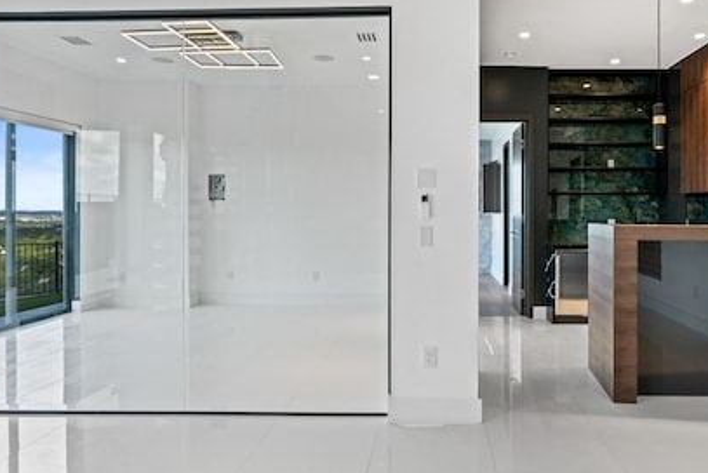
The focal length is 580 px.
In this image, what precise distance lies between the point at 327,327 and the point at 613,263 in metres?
1.89

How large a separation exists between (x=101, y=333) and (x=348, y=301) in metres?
1.63

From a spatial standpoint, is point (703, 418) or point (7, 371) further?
point (7, 371)

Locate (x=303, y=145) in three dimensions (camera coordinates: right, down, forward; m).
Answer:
(-0.31, -0.58, 3.72)

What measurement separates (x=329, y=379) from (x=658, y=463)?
1.99 meters

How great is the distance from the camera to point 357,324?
3.76 meters

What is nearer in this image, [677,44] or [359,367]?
[359,367]

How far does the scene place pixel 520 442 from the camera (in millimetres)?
3083

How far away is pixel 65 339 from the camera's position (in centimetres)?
412

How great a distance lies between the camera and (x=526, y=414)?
350 cm

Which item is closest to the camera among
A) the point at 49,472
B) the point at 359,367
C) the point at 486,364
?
the point at 49,472

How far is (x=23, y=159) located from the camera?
13.2 feet

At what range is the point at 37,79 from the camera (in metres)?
3.99

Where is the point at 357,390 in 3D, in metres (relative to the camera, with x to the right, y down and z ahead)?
(0.04, 0.97, 3.73)

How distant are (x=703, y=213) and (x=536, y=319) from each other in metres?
2.23

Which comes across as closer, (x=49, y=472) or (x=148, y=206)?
(x=49, y=472)

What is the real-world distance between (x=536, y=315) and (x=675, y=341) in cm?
283

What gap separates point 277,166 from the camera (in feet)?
12.3

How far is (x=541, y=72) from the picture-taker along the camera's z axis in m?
6.41

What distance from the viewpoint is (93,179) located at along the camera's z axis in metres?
3.94

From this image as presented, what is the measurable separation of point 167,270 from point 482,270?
25.3 ft

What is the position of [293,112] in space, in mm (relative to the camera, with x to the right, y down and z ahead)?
(-376, -796, 3738)

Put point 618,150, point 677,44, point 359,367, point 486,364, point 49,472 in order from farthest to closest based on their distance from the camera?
point 618,150, point 677,44, point 486,364, point 359,367, point 49,472
